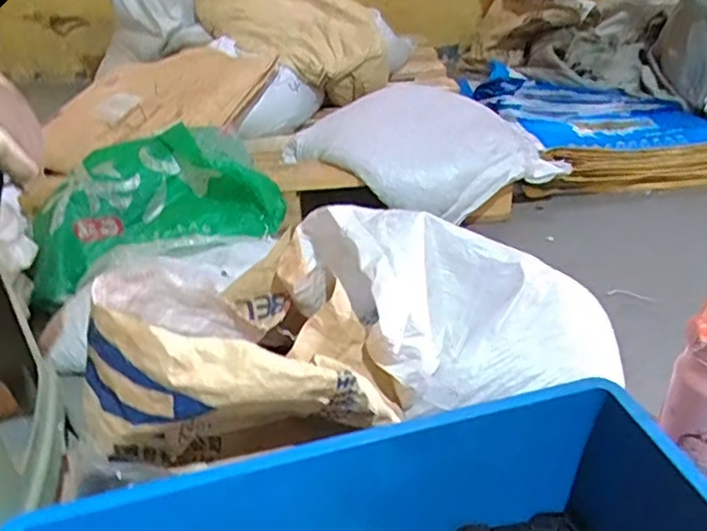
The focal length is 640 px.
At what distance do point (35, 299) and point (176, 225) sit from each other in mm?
286

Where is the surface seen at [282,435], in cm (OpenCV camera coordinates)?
(-8.6, 20.5, 76.7)

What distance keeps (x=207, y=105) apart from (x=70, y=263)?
0.47 metres

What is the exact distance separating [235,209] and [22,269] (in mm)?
375

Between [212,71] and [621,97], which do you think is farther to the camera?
[621,97]

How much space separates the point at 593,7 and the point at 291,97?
1.23 m

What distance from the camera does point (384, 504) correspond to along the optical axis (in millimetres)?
674

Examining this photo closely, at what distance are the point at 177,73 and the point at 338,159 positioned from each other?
0.51 m

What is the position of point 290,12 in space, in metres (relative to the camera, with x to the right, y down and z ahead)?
(-0.159, -0.645, 1.617)

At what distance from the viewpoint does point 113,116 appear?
4.622 ft

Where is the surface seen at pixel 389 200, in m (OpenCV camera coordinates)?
(0.073, -0.132, 1.287)

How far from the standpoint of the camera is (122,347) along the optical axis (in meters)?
0.58

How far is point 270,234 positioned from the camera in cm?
117.8

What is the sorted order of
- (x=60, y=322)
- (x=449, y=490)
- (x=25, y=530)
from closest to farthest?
(x=25, y=530) → (x=449, y=490) → (x=60, y=322)

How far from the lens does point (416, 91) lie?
1.36m

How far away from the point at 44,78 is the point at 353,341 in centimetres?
205.1

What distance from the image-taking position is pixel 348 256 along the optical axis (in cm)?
92.0

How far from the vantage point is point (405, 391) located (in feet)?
2.65

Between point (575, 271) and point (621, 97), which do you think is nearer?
point (575, 271)

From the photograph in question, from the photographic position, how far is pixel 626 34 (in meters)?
2.03

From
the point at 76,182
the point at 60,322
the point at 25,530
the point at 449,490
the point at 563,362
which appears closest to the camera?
the point at 25,530

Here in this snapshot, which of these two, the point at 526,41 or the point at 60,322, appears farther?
the point at 526,41

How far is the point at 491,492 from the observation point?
2.243 ft
